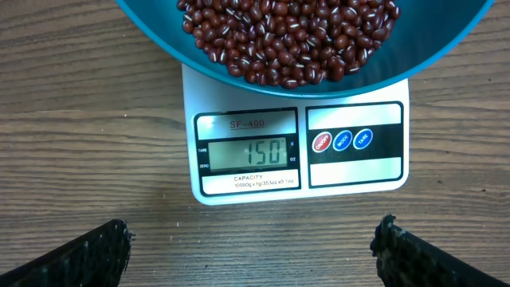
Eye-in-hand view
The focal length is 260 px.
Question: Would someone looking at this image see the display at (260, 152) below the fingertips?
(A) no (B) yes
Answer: (A) no

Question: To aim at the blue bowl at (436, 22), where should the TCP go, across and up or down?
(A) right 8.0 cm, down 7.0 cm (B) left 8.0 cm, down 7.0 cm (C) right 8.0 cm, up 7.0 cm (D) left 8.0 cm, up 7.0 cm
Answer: (C) right 8.0 cm, up 7.0 cm

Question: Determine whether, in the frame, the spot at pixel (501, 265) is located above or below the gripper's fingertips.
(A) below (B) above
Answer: (A) below

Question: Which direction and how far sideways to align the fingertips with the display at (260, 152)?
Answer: Right 0.4 cm

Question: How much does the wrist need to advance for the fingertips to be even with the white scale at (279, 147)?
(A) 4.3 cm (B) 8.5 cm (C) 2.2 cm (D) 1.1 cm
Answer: (B) 8.5 cm

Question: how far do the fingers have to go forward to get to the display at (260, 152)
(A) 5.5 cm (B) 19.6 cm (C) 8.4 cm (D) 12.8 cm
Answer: (C) 8.4 cm

